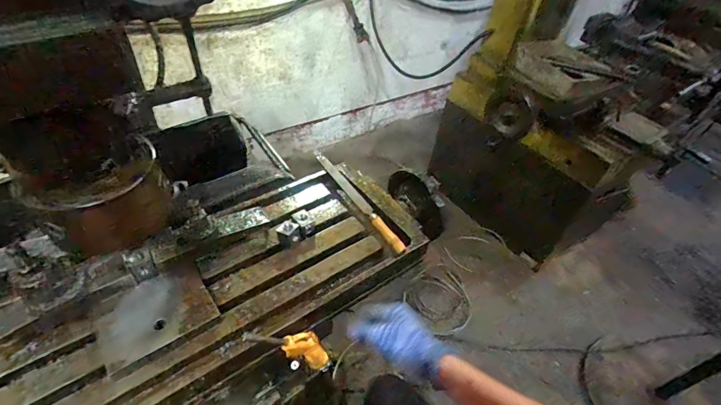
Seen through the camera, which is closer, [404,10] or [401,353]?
[401,353]

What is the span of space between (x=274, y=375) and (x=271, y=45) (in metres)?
1.44

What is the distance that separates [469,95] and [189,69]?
115.0 centimetres

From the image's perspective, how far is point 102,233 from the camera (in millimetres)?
482

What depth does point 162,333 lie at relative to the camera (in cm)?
46.5

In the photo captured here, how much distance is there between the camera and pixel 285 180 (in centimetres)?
69.5

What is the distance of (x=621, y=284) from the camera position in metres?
0.61

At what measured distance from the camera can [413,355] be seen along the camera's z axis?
44.3 cm

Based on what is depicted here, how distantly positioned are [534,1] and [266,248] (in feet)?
4.14

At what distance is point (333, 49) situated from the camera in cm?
181.4

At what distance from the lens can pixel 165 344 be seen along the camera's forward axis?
460mm

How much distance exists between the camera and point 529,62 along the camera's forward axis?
3.768ft

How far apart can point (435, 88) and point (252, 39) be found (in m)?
1.15

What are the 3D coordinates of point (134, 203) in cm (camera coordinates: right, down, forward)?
(-29.7, 0.2, 50.6)

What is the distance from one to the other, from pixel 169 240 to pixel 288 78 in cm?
143.8

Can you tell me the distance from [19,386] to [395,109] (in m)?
2.12

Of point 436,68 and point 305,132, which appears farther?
point 436,68

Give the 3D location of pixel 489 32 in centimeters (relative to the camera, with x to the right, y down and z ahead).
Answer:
(50.6, -66.7, 150.3)

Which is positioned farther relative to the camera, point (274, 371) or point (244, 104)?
point (244, 104)

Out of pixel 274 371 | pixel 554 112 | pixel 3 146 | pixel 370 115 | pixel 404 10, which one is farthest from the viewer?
pixel 370 115

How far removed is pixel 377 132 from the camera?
230.4cm

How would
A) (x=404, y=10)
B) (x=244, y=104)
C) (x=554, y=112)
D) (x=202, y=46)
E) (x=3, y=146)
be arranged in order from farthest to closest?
(x=404, y=10) > (x=244, y=104) > (x=202, y=46) > (x=554, y=112) > (x=3, y=146)

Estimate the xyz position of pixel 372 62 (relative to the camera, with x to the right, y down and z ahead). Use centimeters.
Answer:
(6.3, -72.4, 198.3)
